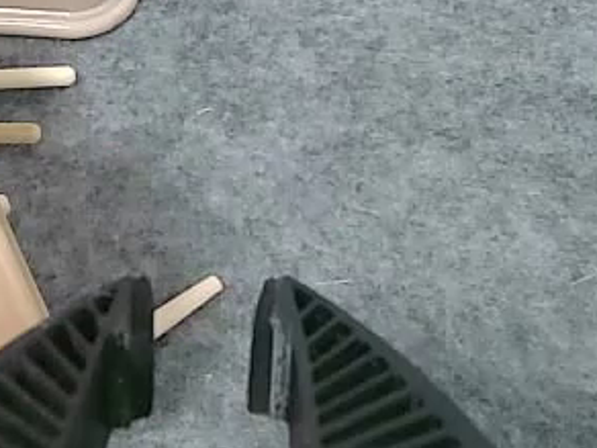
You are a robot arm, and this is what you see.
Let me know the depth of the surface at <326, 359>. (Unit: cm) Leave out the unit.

11.3

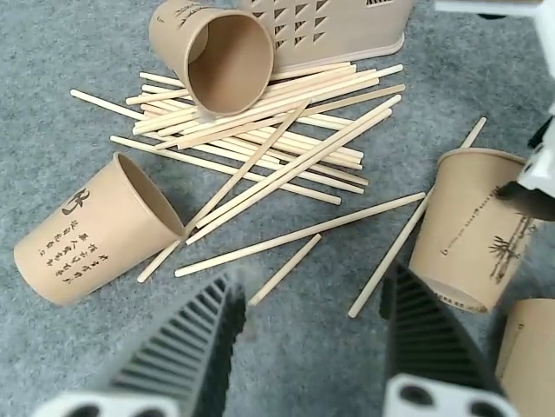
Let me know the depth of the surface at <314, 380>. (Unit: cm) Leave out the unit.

26.3

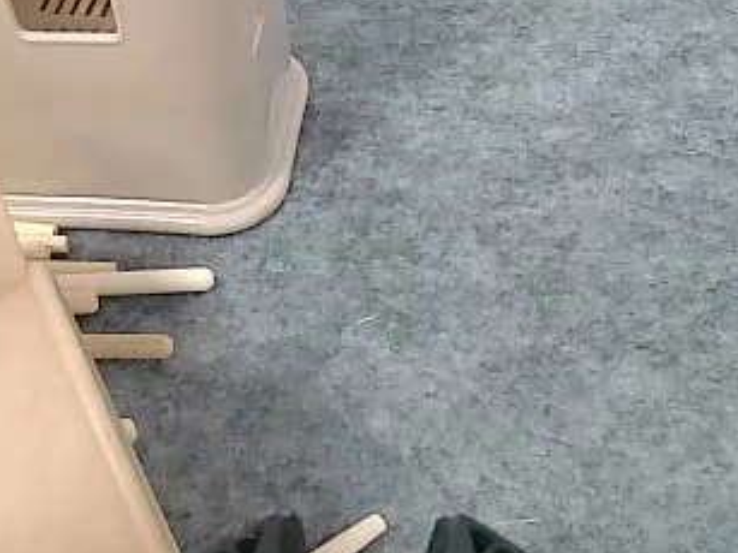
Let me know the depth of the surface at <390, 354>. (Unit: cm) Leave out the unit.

24.3

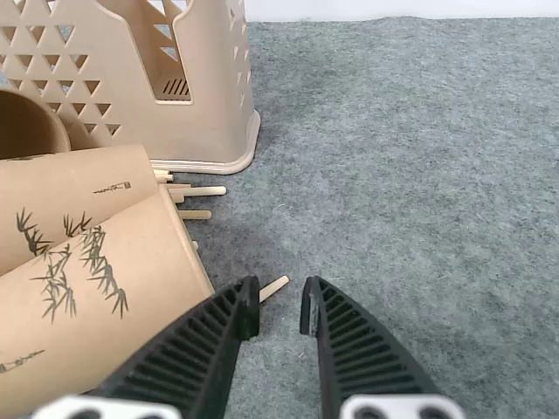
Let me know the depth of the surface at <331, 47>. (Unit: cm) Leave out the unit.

37.4

